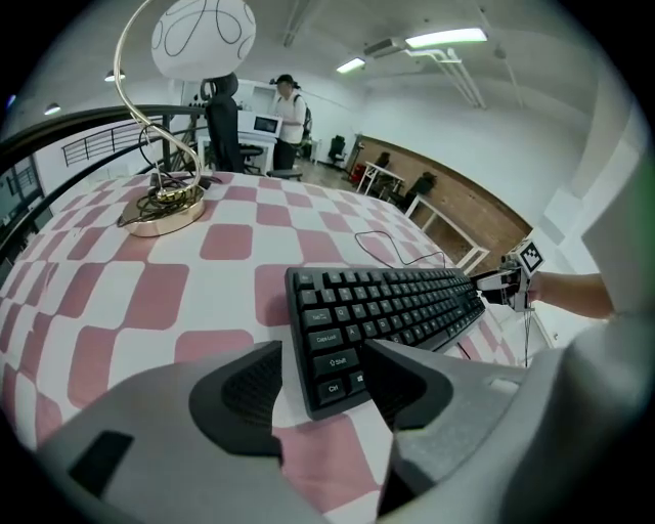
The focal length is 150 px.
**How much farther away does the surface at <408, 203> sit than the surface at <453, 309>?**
2.81 m.

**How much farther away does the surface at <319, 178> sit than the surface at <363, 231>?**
3.29 m.

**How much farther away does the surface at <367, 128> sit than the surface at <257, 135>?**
2.55 m.

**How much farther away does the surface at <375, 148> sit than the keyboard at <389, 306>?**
3.66 m.

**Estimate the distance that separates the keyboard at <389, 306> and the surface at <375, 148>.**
5.17 m.

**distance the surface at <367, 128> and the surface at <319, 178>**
2.61 m.

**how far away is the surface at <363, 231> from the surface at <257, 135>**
1.92 m.

